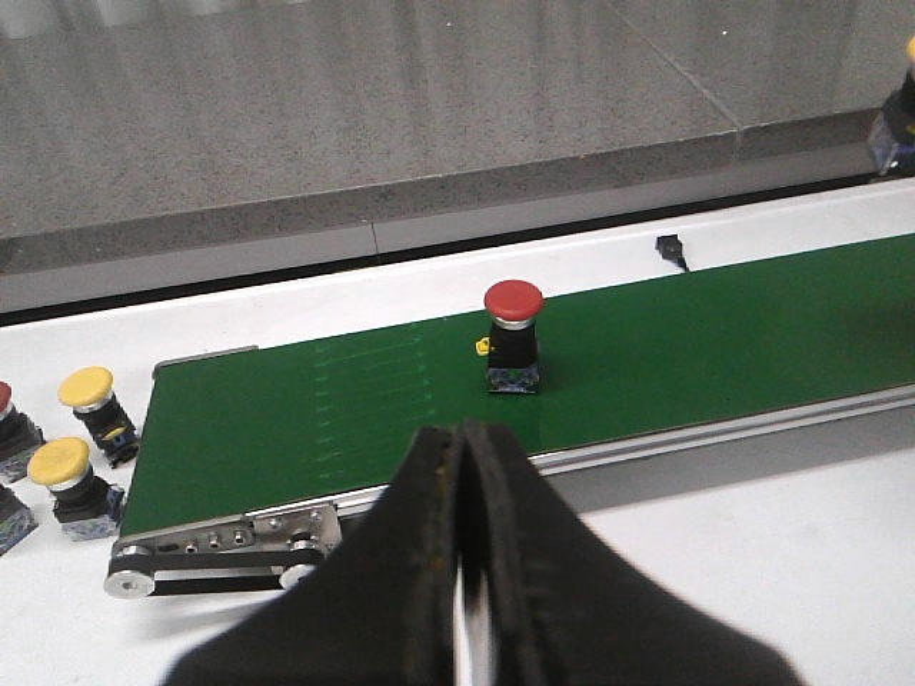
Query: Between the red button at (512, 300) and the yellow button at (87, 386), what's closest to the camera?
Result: red button
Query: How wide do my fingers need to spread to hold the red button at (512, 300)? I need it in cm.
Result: 4
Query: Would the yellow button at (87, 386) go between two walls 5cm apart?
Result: yes
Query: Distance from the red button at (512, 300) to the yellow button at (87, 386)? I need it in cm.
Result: 32
